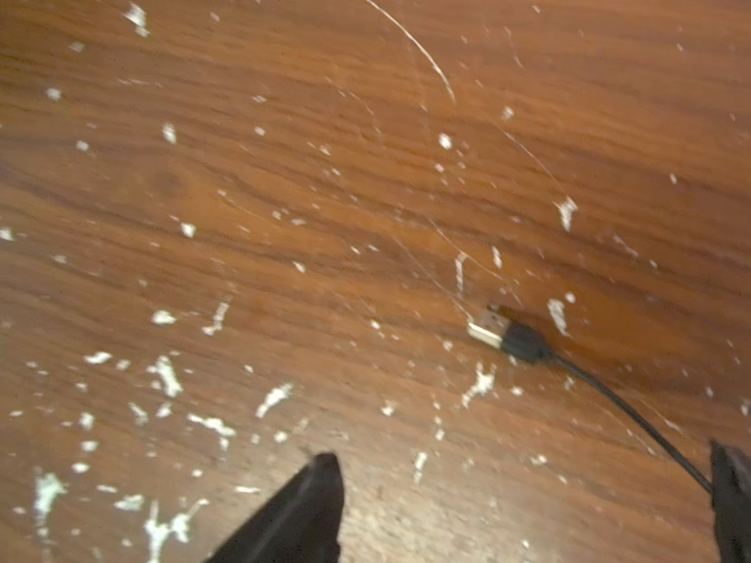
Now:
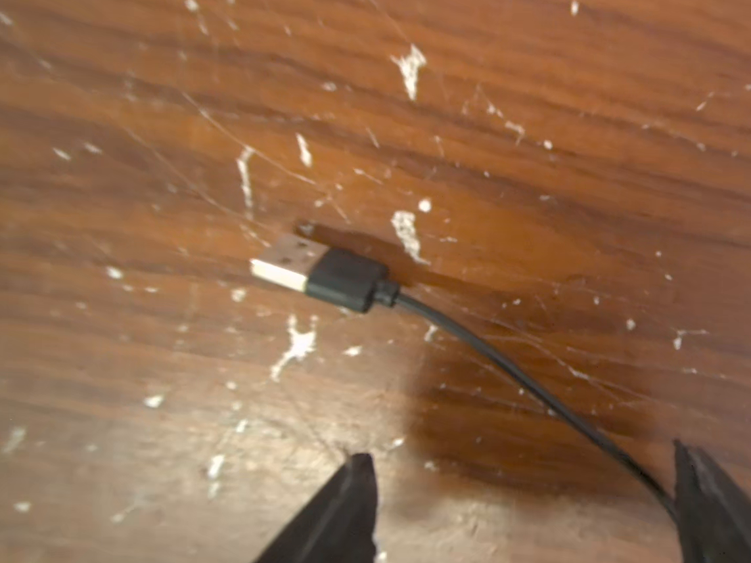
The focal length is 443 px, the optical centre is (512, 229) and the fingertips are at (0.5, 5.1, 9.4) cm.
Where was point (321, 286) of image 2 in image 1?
[509, 344]
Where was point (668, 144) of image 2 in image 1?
[736, 268]
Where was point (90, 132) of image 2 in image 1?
[373, 238]
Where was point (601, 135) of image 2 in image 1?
[690, 260]
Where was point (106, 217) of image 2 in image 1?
[375, 289]
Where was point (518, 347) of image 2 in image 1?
[629, 399]
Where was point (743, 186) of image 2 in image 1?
out of view
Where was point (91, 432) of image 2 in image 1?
[346, 426]
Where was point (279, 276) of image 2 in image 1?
[483, 335]
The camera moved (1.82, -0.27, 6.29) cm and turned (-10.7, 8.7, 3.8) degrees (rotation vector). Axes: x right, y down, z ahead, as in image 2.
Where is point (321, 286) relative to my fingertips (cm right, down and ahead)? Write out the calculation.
In image 1: (509, 344)
Lens distortion: small
With the camera's turn undone = (509, 344) rotated by (10.7, -8.7, -3.8) degrees = (447, 262)
Disparity in x = 447 − 321 = 126 px
Pixels from centre = 447 − 512 = -65 px
Depth = (focal length × move right − pixels from centre × move ahead) / disparity = (443 × 1.82 − (-65) × 6.29) / 126 = (806.26 − (-408.85)) / 126 = 1215.11 / 126 = 9.6 cm
Right of the camera = (x − centre x) × depth / focal length = (321 − 512) × 9.6 / 443 = -4.1 cm
Down from the camera = (y − centre y) × depth / focal length = (286 − 229) × 9.6 / 443 = 1.2 cm
From the fingertips = (right, down, depth) − fingertips = (-4.1, 1.2, 9.6) − (0.5, 5.1, 9.4) = (-4.6, -3.9, 0.2) cm
Between the fingers? no
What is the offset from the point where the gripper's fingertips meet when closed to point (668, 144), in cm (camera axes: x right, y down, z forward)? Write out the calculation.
In image 1: (736, 268)
Lens distortion: small, but non-square pixels can throw off triangulation
Depth ≈ 10.7 cm
Right of the camera ≈ 3.8 cm
Down from the camera ≈ -1.9 cm
From the fingertips = (right, down, depth) − fingertips = (3.8, -1.9, 10.7) − (0.5, 5.1, 9.4) = (3.3, -7.0, 1.3) cm
Between the fingers? no
